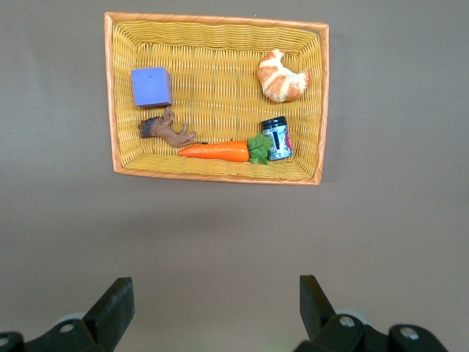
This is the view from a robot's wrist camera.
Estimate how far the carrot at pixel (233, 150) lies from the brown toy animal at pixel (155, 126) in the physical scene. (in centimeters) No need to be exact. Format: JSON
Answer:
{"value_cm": 16}
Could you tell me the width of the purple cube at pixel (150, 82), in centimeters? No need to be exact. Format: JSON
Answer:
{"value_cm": 6}
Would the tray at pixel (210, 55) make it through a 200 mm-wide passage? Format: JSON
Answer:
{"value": false}
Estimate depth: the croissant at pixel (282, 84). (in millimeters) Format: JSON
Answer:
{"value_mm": 518}
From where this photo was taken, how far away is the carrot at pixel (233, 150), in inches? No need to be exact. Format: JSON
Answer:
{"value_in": 22}
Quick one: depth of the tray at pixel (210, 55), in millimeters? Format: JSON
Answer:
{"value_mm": 558}
